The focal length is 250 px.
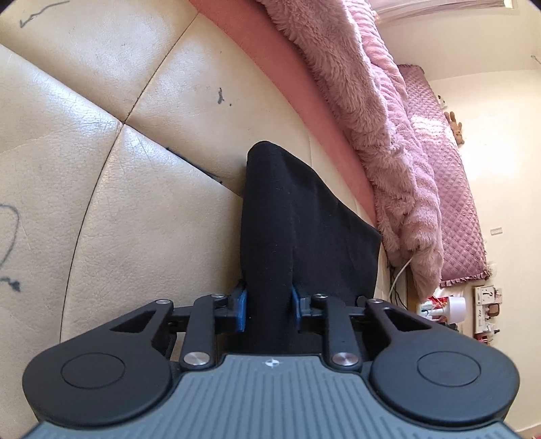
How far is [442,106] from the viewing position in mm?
1687

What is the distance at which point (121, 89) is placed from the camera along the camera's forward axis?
3.91 inches

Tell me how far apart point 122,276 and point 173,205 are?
4.7cm

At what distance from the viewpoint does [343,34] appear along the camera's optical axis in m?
0.252

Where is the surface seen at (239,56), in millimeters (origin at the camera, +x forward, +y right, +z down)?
(200, -31, -162)

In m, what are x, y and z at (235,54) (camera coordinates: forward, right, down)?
(0.196, -0.034, -0.162)

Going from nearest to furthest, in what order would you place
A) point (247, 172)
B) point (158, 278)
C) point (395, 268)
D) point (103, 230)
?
point (103, 230) < point (158, 278) < point (247, 172) < point (395, 268)

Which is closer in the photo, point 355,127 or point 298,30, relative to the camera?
point 298,30

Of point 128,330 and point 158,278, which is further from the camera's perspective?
point 158,278

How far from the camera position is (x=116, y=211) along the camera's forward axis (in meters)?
0.097

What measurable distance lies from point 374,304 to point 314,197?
13.0cm

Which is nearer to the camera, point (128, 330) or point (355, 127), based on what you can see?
point (128, 330)

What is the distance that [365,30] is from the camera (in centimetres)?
102.7

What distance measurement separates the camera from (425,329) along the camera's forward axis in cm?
7.2

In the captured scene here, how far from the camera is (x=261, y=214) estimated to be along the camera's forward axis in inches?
5.63

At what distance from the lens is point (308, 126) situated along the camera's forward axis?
0.313 m

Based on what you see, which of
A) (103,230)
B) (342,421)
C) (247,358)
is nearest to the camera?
(342,421)

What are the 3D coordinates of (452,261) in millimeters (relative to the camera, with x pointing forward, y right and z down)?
(1149, 1012, 197)

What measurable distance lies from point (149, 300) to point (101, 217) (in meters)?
0.044

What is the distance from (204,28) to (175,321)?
0.718 ft

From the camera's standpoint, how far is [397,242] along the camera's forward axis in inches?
24.44

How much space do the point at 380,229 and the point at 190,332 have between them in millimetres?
610

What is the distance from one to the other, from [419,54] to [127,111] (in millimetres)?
2562
